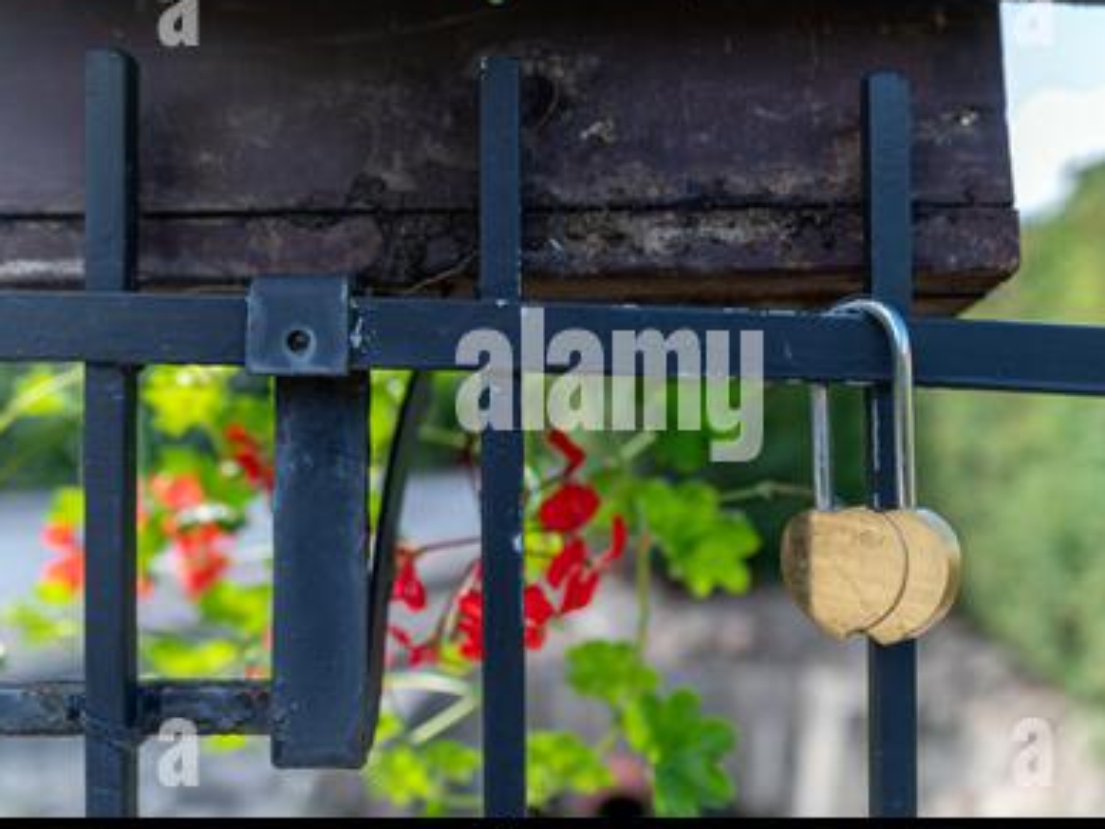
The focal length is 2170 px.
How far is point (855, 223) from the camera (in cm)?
57.2
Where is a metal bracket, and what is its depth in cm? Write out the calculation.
Position in the image: (314, 522)
Endpoints: (309, 277), (326, 762)
Span in the image = sqrt((326 - 309)^2 + (762 - 277)^2) = 485 px
Real span ≈ 12.1 cm
Depth = focal length * real span / span in the image = 2170 * 12.1 / 485 = 54.1 cm
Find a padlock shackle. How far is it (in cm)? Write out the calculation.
Position in the image: (898, 388)
Endpoints: (878, 300), (915, 505)
Span in the image = sqrt((915 - 878)^2 + (505 - 300)^2) = 208 px
Real span ≈ 5.2 cm
Depth = focal length * real span / span in the image = 2170 * 5.2 / 208 = 54.2 cm
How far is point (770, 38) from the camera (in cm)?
57.8
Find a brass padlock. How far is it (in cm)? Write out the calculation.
Position in the image: (909, 514)
Endpoints: (887, 306), (927, 631)
Span in the image = sqrt((927 - 887)^2 + (631 - 306)^2) = 327 px
Real span ≈ 7.9 cm
Depth = focal length * real span / span in the image = 2170 * 7.9 / 327 = 52.4 cm
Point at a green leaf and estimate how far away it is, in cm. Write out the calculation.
Position in the image: (682, 753)
Endpoints: (653, 696), (710, 807)
Span in the image = sqrt((710 - 653)^2 + (807 - 696)^2) = 125 px
Real span ≈ 4.4 cm
Depth = focal length * real span / span in the image = 2170 * 4.4 / 125 = 76.4 cm
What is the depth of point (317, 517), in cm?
54.2
